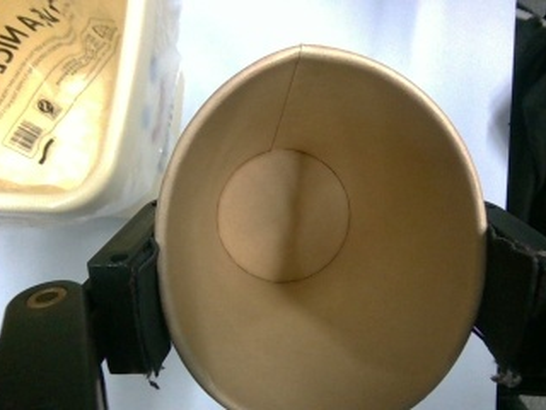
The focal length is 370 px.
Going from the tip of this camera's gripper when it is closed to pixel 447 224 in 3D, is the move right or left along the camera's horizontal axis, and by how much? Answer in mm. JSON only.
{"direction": "right", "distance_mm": 24}

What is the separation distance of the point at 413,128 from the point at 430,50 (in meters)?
0.31

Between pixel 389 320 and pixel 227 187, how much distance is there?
0.07 meters

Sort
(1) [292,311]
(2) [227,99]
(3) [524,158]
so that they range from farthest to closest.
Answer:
(3) [524,158] > (1) [292,311] > (2) [227,99]

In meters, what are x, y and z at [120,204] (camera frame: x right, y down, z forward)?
(-0.080, 0.000, 0.196)

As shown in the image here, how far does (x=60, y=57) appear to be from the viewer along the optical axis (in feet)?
0.91

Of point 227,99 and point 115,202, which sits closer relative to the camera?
point 227,99

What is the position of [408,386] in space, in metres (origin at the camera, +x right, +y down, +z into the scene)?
(0.028, 0.038, 0.076)

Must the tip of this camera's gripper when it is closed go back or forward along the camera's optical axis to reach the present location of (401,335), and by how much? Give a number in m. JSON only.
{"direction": "back", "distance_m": 0.027}

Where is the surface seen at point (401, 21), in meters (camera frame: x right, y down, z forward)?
(0.121, -0.171, 0.340)

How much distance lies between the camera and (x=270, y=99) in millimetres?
84

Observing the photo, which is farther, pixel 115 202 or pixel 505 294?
pixel 115 202

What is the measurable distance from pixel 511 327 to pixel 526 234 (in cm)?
1.8

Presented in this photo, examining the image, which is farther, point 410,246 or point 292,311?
point 292,311

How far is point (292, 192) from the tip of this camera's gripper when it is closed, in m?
0.03

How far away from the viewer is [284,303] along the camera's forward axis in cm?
12.5

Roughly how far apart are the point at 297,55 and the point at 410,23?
330mm

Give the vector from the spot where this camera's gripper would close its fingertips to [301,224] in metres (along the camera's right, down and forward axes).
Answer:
(-0.002, 0.001, 0.032)

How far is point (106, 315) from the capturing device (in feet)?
0.22

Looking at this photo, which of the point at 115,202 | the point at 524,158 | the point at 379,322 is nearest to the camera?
the point at 379,322

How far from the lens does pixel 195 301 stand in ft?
0.28

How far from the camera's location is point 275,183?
0.458 feet

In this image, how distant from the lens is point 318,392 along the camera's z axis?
8.2cm

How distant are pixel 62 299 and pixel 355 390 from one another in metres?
0.06

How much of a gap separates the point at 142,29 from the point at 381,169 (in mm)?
136

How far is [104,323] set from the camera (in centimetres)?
6.8

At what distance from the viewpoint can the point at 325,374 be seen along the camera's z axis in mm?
86
